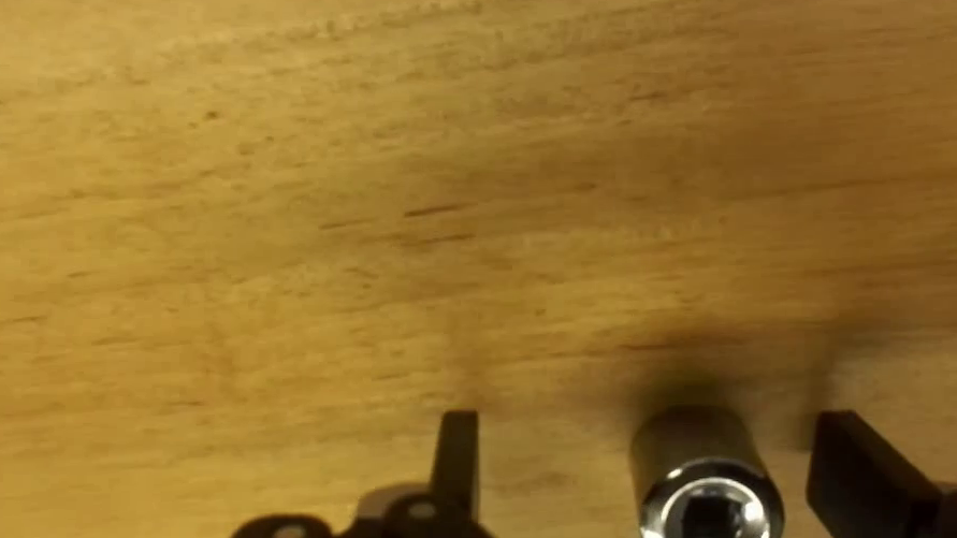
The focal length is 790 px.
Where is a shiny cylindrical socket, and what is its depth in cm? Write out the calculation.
Location: (710, 503)
Edge pixels: (639, 523), (762, 464)
Apparent size = sqrt((762 - 639)**2 + (523 - 464)**2) = 136 px
Physical size ~ 2.5 cm
Distance from the camera = focal length * physical size / apparent size = 790 * 2.5 / 136 = 14.5 cm
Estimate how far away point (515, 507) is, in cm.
18.0
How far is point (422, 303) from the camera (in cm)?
16.6
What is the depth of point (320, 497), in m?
0.183
